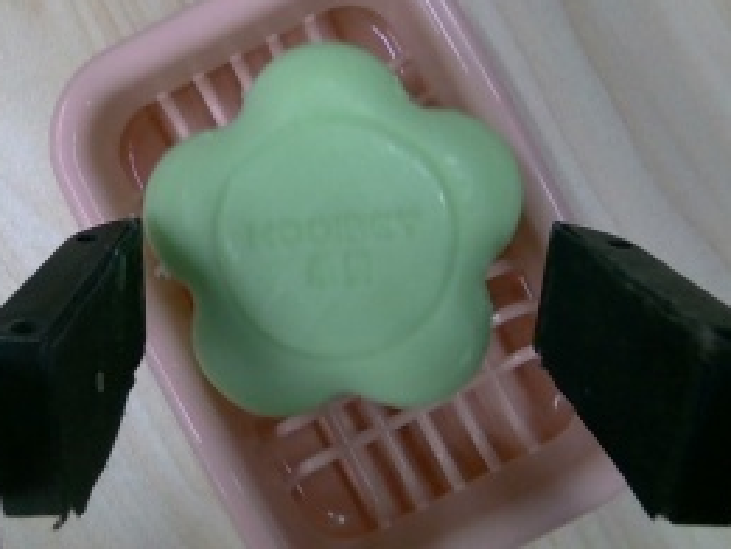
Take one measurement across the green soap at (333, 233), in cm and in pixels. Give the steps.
True size ≈ 5.7 cm
Endpoints: (333, 46), (333, 396)
Apparent size = 396 - 46 = 350 px
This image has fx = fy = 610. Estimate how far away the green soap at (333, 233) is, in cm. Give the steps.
Distance = focal length × true size / apparent size = 610 × 5.7 / 350 = 9.9 cm
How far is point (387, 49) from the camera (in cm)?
12.6
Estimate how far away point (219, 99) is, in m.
0.127
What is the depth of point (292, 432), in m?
0.132
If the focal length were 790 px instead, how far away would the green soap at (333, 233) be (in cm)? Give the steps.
Distance = focal length × true size / apparent size = 790 × 5.7 / 350 = 12.9 cm
